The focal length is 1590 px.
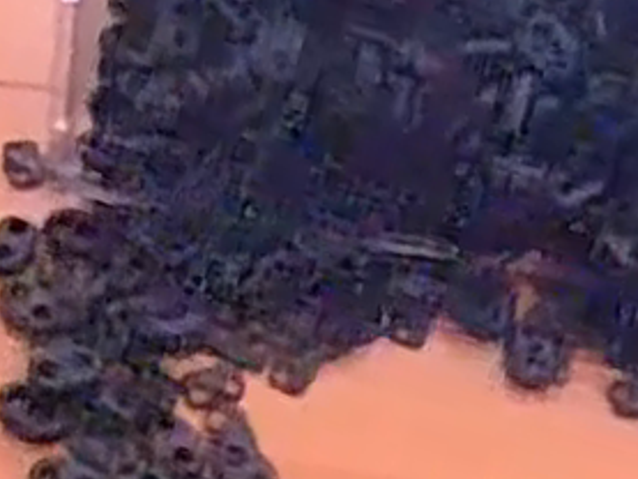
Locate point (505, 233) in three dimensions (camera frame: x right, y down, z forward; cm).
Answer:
(5.5, -0.2, 48.8)

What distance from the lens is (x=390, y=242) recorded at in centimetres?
48.6

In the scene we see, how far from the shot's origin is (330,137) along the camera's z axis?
1.595 ft

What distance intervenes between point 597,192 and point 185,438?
145 mm

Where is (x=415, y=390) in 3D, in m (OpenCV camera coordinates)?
(0.028, 0.044, 0.474)

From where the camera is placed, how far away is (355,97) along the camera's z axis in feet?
1.60

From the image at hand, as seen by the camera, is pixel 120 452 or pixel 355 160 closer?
pixel 120 452

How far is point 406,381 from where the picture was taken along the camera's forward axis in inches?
18.70

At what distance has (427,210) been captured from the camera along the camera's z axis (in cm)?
48.7

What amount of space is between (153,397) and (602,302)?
13.7 cm

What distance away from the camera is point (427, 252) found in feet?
1.60

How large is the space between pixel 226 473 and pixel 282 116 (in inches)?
4.36

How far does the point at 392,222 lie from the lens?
486 millimetres

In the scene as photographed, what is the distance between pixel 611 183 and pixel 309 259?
9.3cm

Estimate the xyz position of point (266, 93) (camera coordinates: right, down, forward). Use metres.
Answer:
(-0.016, -0.044, 0.485)

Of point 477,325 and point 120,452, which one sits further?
point 477,325

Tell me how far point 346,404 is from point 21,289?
0.334ft

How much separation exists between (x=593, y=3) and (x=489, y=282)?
0.09 meters

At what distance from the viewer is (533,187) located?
0.49m

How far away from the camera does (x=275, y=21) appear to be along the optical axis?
486 mm

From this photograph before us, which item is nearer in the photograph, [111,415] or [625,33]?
[111,415]
